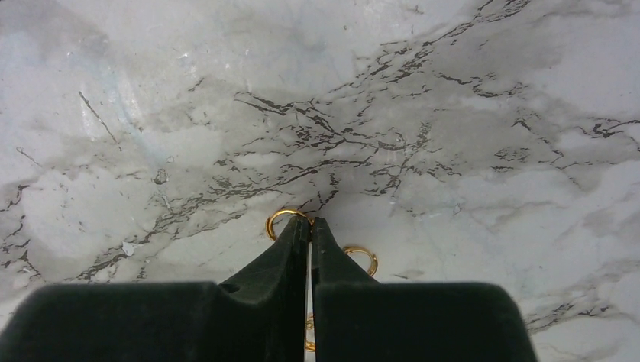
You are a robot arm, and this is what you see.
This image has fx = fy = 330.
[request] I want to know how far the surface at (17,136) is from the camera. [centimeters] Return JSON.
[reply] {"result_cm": 13.9}
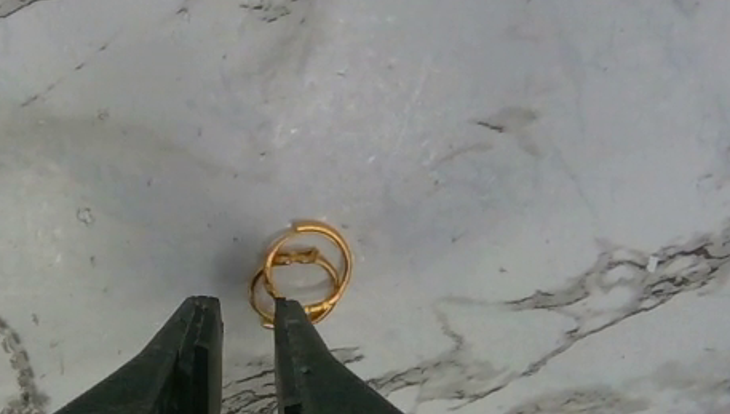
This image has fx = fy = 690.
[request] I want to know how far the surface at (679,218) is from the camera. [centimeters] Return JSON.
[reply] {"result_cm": 18.5}
